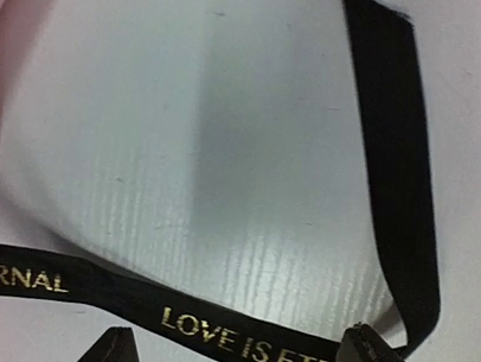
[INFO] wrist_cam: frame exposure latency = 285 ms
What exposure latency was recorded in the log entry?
The recorded exposure latency was 285 ms.
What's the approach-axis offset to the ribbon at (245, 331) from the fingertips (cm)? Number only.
4.8
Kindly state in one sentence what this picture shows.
The picture shows a black ribbon with gold lettering lying in a loose curve on a pale surface, with dark gripper tips at the bottom edge.
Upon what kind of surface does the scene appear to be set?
A plain, pale grey-white surface.
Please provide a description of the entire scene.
A black ribbon printed with gold capital lettering curves across a pale grey-white surface, running along the lower part of the view and up the right side. The legible lettering includes the words "LOVE IS". Dark gripper tips are visible at the bottom edge of the photo.
